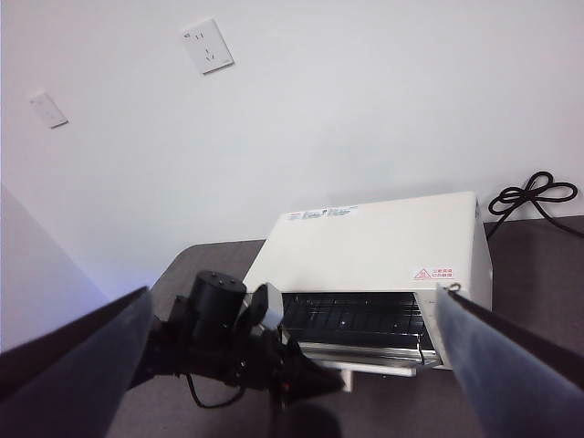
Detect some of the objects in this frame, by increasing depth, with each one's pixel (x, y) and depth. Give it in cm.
1. white metal machine: [359, 285], 57.7 cm
2. black power cord: [515, 197], 78.2 cm
3. white wall switch: [204, 43], 82.1 cm
4. white wall switch: [43, 105], 108.9 cm

